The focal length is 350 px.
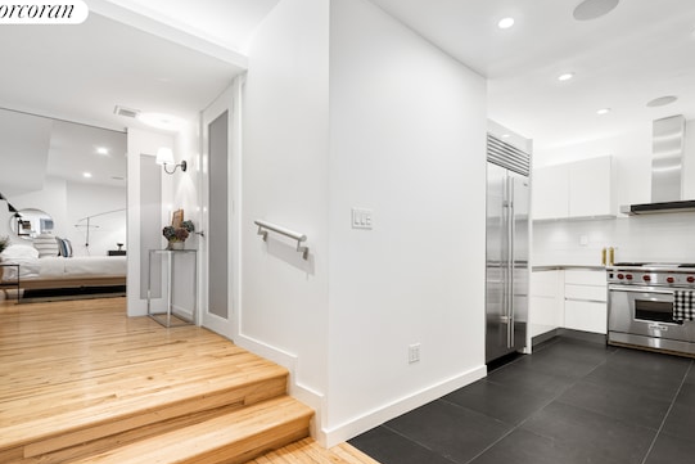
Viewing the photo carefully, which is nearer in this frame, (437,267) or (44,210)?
(437,267)

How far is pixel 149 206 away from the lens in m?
4.41

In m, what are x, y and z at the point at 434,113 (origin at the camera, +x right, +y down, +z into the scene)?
(0.66, -0.88, 2.64)

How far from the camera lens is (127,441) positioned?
5.56 ft

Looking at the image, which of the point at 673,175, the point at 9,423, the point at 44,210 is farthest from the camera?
the point at 44,210

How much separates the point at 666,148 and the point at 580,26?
9.06ft

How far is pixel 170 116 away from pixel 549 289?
4.94m

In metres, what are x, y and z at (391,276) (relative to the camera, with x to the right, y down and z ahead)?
(0.29, 0.30, 2.27)

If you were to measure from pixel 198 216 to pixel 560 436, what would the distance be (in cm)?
372

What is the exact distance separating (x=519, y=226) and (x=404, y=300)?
200 centimetres

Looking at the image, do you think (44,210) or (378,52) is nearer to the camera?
(378,52)

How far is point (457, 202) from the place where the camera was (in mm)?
2820

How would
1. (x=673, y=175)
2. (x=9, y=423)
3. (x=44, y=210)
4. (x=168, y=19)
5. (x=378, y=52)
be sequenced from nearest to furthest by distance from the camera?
1. (x=9, y=423)
2. (x=378, y=52)
3. (x=168, y=19)
4. (x=673, y=175)
5. (x=44, y=210)

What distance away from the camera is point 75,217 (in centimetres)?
838

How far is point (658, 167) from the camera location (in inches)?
164

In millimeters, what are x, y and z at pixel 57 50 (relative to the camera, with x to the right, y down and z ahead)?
(-2121, -1319, 2701)

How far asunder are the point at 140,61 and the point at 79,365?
2.28m

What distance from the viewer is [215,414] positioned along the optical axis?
1.97 metres

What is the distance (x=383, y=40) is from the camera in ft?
7.59

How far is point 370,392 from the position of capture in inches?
82.9

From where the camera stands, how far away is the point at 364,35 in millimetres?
2193

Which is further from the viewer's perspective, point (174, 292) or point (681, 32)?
point (174, 292)

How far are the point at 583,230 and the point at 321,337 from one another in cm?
463
